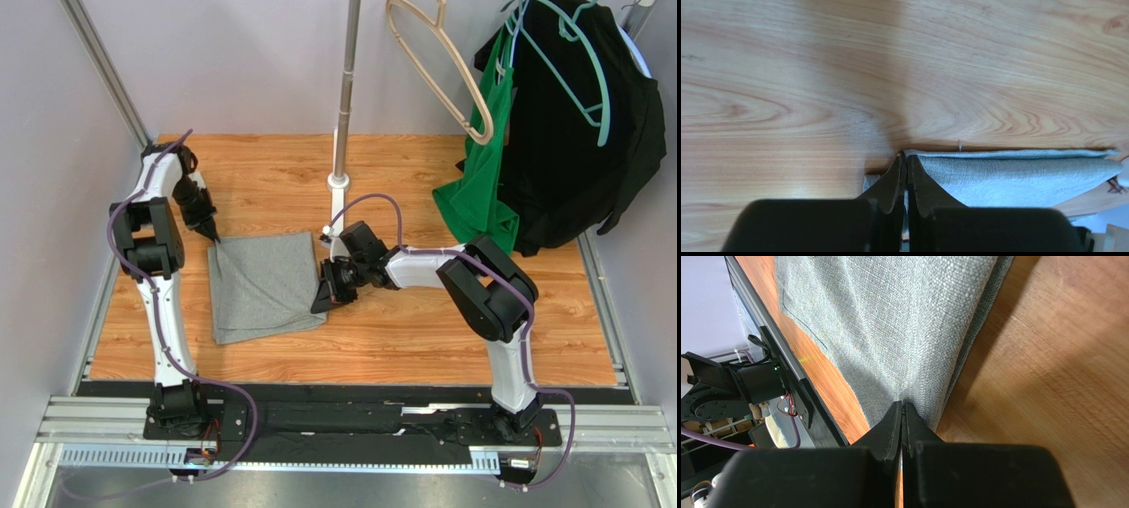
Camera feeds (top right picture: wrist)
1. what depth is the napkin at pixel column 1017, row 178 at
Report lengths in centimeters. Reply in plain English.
Looking through the camera, the napkin at pixel column 1017, row 178 is about 18.0 cm away.
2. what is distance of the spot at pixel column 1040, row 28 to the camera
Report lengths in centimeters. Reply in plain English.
The spot at pixel column 1040, row 28 appears at a camera distance of 8.6 cm.
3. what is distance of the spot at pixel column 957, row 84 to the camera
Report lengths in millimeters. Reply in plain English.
In camera coordinates, the spot at pixel column 957, row 84 has a depth of 103 mm.
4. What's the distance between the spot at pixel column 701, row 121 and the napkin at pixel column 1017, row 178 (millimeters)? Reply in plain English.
The distance separating the spot at pixel column 701, row 121 and the napkin at pixel column 1017, row 178 is roughly 198 mm.
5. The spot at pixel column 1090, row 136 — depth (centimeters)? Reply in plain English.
The distance between the lens and the spot at pixel column 1090, row 136 is 18.6 cm.
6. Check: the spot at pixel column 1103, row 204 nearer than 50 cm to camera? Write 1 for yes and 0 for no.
0
